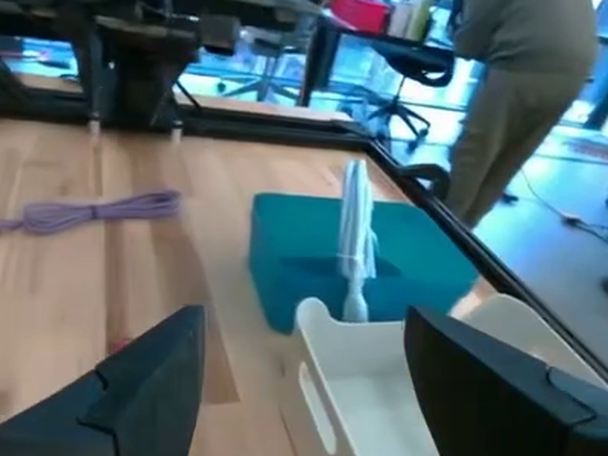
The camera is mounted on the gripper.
[request] How far from the camera would you say the spot at (437, 125) is? Report lengths in mm. Return JSON.
[reply] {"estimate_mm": 4127}
[request] The spot at (402, 205) and the spot at (595, 268): which is further from the camera? Return JSON.
[reply] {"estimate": "spot at (595, 268)"}
[request] Find the distance between the spot at (225, 435) and the camera. Report lengths in mm. Return JSON.
[reply] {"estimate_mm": 314}
[request] Can you tell how far the spot at (85, 215) is from the camera? Report lengths in mm. Return JSON.
[reply] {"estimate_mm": 464}
[request] Need depth of the spot at (354, 22) from the camera. Report lengths in mm. Return JSON.
[reply] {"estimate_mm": 2433}
